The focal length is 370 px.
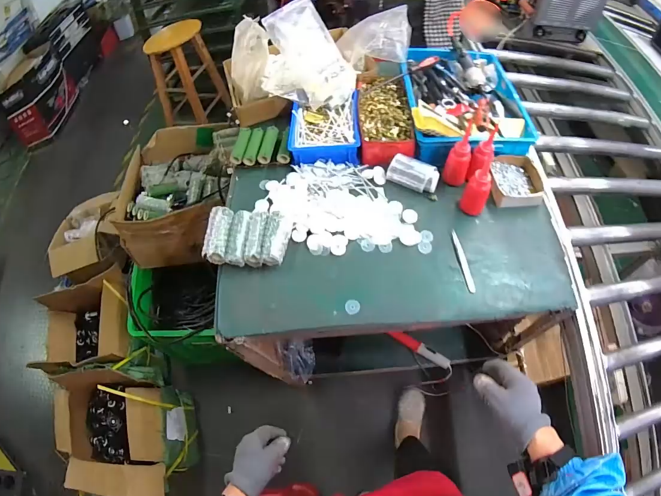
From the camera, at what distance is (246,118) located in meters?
0.853

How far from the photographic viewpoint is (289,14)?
27.30 inches

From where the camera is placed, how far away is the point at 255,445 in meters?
0.488

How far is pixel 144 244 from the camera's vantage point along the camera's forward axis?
103.5 centimetres

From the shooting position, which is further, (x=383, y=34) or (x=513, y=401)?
(x=383, y=34)

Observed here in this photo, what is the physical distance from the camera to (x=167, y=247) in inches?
42.05

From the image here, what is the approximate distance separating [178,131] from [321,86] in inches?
22.49

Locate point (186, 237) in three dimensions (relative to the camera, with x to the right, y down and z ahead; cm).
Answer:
(-43.9, -3.3, 105.8)

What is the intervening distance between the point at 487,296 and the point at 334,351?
0.509 metres

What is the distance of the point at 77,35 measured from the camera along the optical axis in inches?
91.62

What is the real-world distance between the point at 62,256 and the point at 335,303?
1248 mm

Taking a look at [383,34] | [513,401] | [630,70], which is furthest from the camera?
[630,70]

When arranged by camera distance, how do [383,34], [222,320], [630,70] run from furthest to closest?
1. [630,70]
2. [383,34]
3. [222,320]

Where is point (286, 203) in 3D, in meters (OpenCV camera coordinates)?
(-0.090, -0.087, 0.729)

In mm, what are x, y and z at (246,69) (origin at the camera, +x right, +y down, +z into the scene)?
(-219, -429, 809)

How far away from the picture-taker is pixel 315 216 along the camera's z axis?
71.7 cm

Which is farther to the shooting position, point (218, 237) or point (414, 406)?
point (414, 406)

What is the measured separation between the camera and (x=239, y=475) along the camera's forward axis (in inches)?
17.29

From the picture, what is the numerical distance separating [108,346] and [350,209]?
1.008 m

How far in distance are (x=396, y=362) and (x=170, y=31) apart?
173.4 cm

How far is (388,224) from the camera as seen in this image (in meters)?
0.705

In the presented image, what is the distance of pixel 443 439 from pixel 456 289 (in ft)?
3.038
